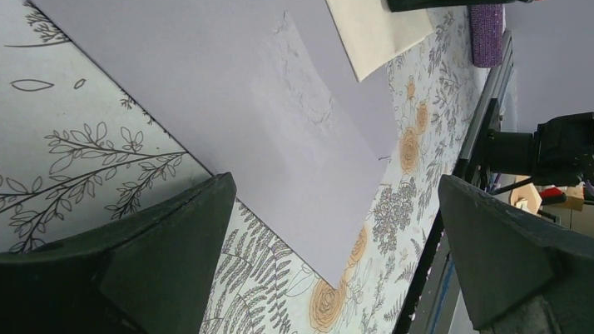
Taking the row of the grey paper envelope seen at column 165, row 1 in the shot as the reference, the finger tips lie below it.
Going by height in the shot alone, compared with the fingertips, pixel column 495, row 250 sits lower.
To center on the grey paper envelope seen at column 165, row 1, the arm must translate left.
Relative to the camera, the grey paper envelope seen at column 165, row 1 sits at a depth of 13 centimeters.
